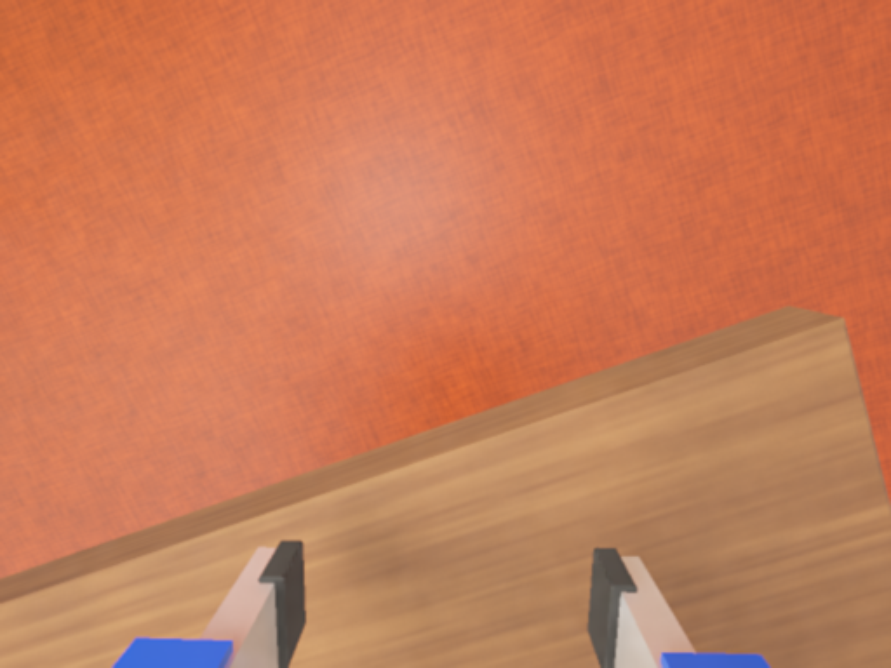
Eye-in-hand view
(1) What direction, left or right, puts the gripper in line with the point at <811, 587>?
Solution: right
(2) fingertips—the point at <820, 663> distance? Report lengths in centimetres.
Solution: about 13.4 cm
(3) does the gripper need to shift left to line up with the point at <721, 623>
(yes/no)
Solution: no
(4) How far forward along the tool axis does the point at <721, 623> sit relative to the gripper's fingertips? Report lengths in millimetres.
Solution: about 25 mm
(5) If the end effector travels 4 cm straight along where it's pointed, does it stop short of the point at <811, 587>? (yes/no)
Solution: no
